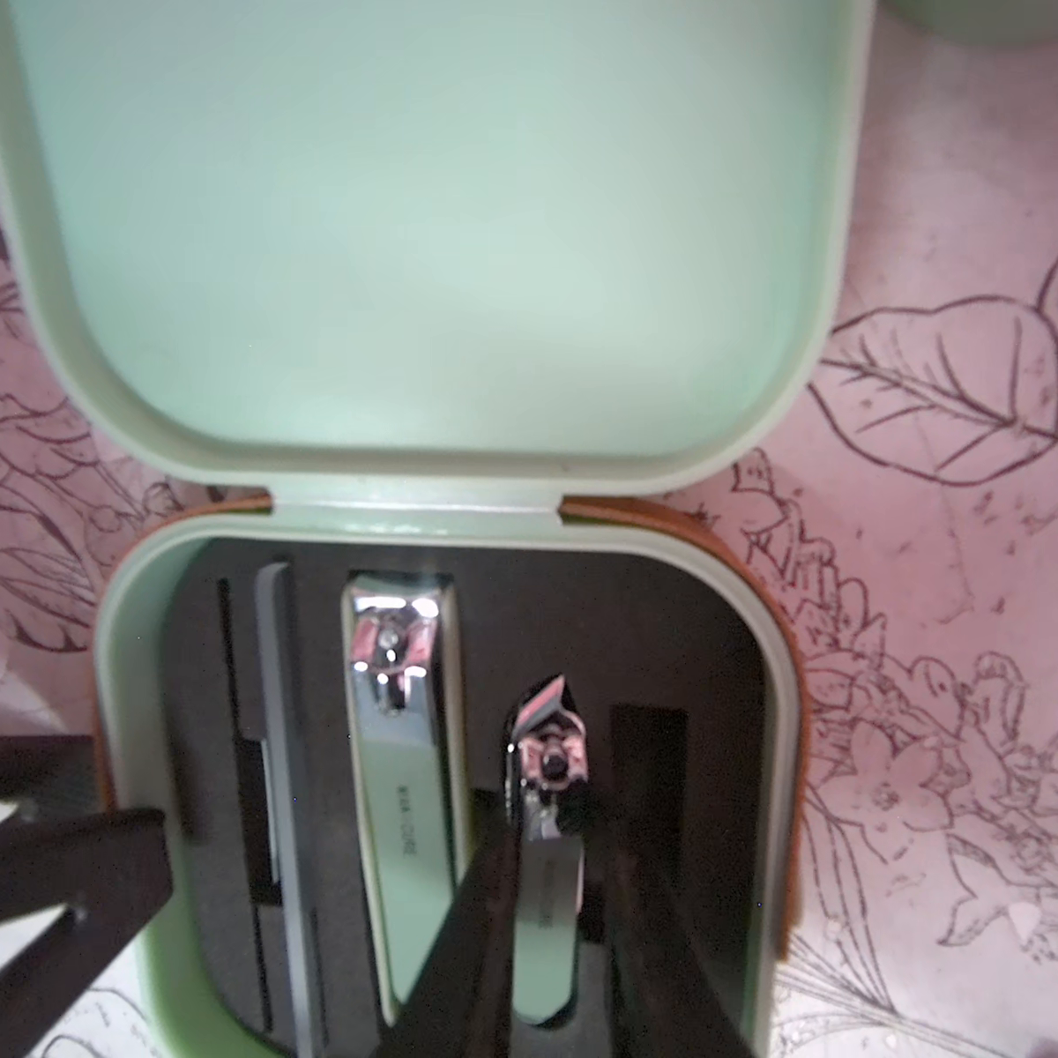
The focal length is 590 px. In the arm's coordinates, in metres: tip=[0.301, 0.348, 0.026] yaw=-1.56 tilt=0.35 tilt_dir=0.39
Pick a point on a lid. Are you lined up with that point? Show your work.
Lid: at (424, 230)
Where the gripper would land: (563, 856)
Offset right in the image ~ -0.017 m
Offset up in the image ~ 0.086 m
Image right, in the arm's axes = (cos(yaw), sin(yaw)) = (cos(-1.56), sin(-1.56)) = (0.011, -1.000)
Image up, in the arm's axes = (-sin(yaw), cos(yaw)) = (1.000, 0.011)
Move = offset right * image right + offset up * image up = -0.017 * (0.011, -1.000) + 0.086 * (1.000, 0.011) = (0.086, 0.018) m
Target = tip + move = (0.301, 0.348) + (0.086, 0.018) = (0.387, 0.366) m
Length of the move = sqrt(0.086**2 + 0.018**2) = 0.088 m
Lined up (within 0.02 m)? 0.088 >= 0.02, so no
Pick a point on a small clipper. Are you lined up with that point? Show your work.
Small clipper: at (552, 787)
Where the gripper would land: (563, 856)
Offset right in the image ~ -0.002 m
Offset up in the image ~ 0.011 m
Image right, in the arm's axes = (cos(yaw), sin(yaw)) = (cos(-1.56), sin(-1.56)) = (0.011, -1.000)
Image up, in the arm's axes = (-sin(yaw), cos(yaw)) = (1.000, 0.011)
Move = offset right * image right + offset up * image up = -0.002 * (0.011, -1.000) + 0.011 * (1.000, 0.011) = (0.011, 0.002) m
Target = tip + move = (0.301, 0.348) + (0.011, 0.002) = (0.312, 0.350) m
Length of the move = sqrt(0.011**2 + 0.002**2) = 0.011 m
Lined up (within 0.02 m)? 0.011 < 0.02, so yes
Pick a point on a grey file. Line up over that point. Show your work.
Grey file: at (276, 778)
Where the gripper would land: (563, 856)
Offset right in the image ~ -0.049 m
Offset up in the image ~ 0.009 m
Image right, in the arm's axes = (cos(yaw), sin(yaw)) = (cos(-1.56), sin(-1.56)) = (0.011, -1.000)
Image up, in the arm's axes = (-sin(yaw), cos(yaw)) = (1.000, 0.011)
Move = offset right * image right + offset up * image up = -0.049 * (0.011, -1.000) + 0.009 * (1.000, 0.011) = (0.008, 0.049) m
Target = tip + move = (0.301, 0.348) + (0.008, 0.049) = (0.309, 0.397) m
Length of the move = sqrt(0.008**2 + 0.049**2) = 0.050 m
Lined up to begin with (within 0.02 m)? 0.050 >= 0.02, so no
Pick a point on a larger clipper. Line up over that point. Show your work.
Larger clipper: at (399, 761)
Where the gripper would land: (563, 856)
Offset right in the image ~ -0.026 m
Offset up in the image ~ 0.014 m
Image right, in the arm's axes = (cos(yaw), sin(yaw)) = (cos(-1.56), sin(-1.56)) = (0.011, -1.000)
Image up, in the arm's axes = (-sin(yaw), cos(yaw)) = (1.000, 0.011)
Move = offset right * image right + offset up * image up = -0.026 * (0.011, -1.000) + 0.014 * (1.000, 0.011) = (0.014, 0.026) m
Target = tip + move = (0.301, 0.348) + (0.014, 0.026) = (0.315, 0.374) m
Length of the move = sqrt(0.014**2 + 0.026**2) = 0.030 m
Lined up to begin with (within 0.02 m)? 0.030 >= 0.02, so no
